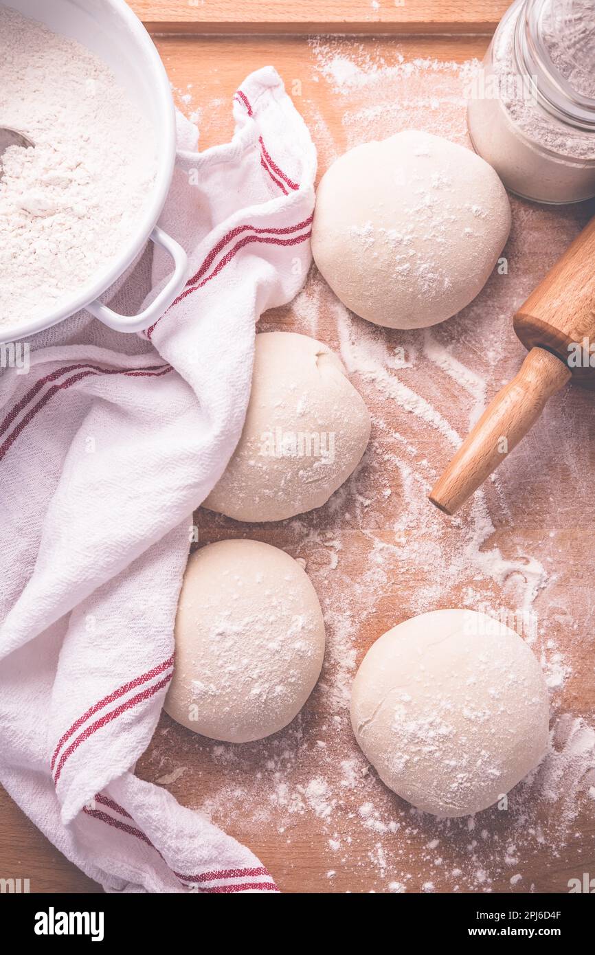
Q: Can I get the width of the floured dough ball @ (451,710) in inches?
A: 4.3 in
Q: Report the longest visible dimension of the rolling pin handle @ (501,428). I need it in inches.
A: 4.2 in
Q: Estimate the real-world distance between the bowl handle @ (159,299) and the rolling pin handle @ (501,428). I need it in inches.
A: 7.8 in
